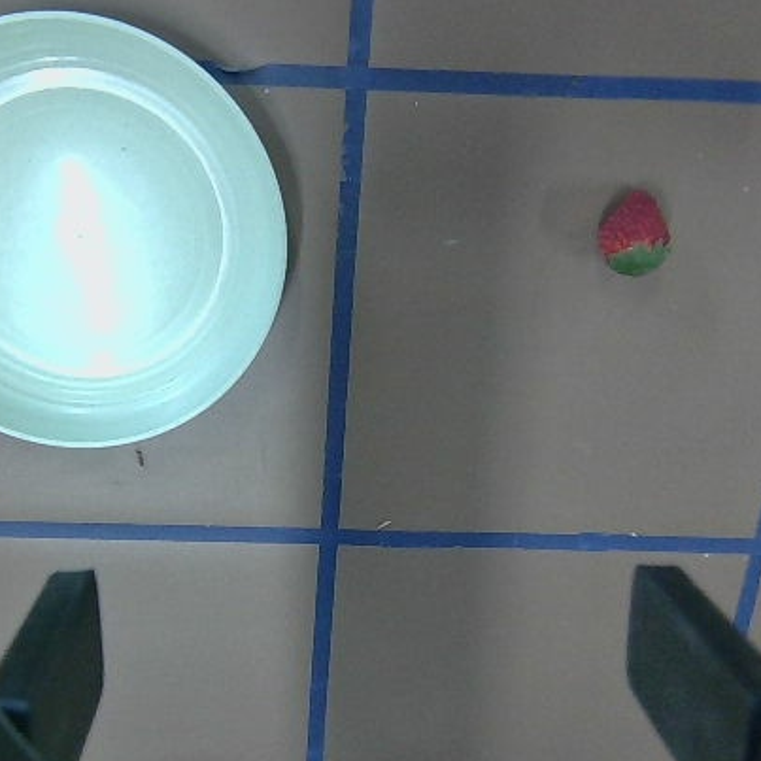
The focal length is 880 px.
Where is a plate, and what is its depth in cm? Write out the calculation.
Pixel: (68, 214)
Endpoints: (67, 12), (67, 444)
Size in the image = 444 − 12 = 432 px
Physical size ≈ 19.6 cm
Distance from the camera = focal length × physical size / size in the image = 880 × 19.6 / 432 = 39.9 cm
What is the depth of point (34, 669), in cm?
11.3
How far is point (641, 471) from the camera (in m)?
0.470
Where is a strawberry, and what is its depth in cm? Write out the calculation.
Pixel: (635, 236)
Endpoints: (618, 206), (650, 270)
Size in the image = √((650 − 618)² + (270 − 206)²) = 72 px
Physical size ≈ 3.4 cm
Distance from the camera = focal length × physical size / size in the image = 880 × 3.4 / 72 = 41.6 cm
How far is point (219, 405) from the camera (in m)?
0.453
